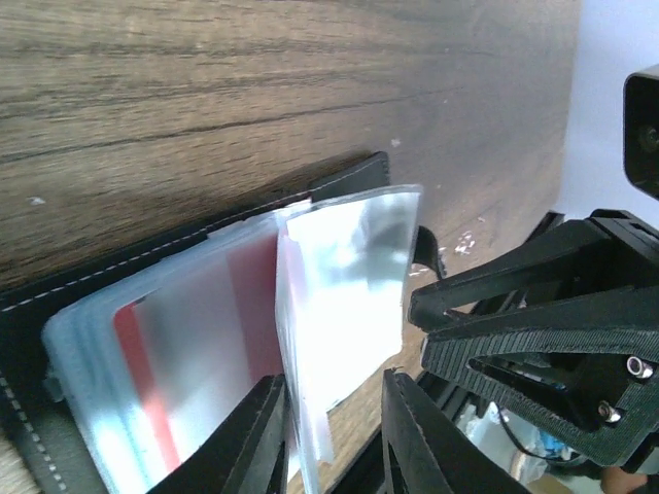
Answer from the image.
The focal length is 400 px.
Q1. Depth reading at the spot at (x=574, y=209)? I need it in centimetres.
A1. It's about 63.0 centimeters away.

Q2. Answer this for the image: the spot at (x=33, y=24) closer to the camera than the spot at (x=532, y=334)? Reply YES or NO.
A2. YES

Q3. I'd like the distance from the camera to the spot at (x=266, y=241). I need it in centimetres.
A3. The camera is 12.0 centimeters from the spot at (x=266, y=241).

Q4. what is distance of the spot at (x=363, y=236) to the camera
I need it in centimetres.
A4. The spot at (x=363, y=236) sits about 16.2 centimeters away.

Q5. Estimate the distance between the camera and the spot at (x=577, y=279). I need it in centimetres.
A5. 15.8 centimeters, roughly.

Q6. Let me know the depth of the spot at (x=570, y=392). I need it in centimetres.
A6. About 14.6 centimeters from the camera.

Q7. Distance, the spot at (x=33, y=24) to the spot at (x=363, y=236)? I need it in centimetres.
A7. It's about 11.7 centimeters.

